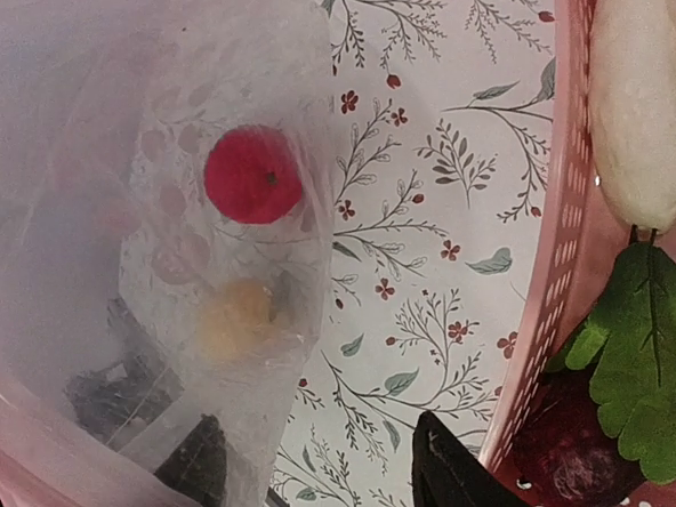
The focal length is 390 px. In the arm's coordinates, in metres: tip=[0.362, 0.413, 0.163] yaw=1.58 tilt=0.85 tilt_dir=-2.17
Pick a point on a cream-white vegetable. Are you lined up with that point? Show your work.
Cream-white vegetable: at (624, 133)
Spot straight below the gripper: (497, 320)
Error right in the picture: about 0.075 m
Error up in the picture: about 0.087 m
Picture right, in the arm's axes = (cos(yaw), sin(yaw)) = (cos(1.58), sin(1.58)) = (-0.009, 1.000)
Picture up, in the arm's axes = (-sin(yaw), cos(yaw)) = (-1.000, -0.009)
Move = error right * picture right + error up * picture up = 0.075 * (-0.009, 1.000) + 0.087 * (-1.000, -0.009) = (-0.088, 0.074) m
Goal = tip + move = (0.362, 0.413) + (-0.088, 0.074) = (0.274, 0.487) m
Distance to move = sqrt((-0.088)^2 + 0.074^2) = 0.115 m
Lined up (within 0.02 m)? 0.115 >= 0.02, so no
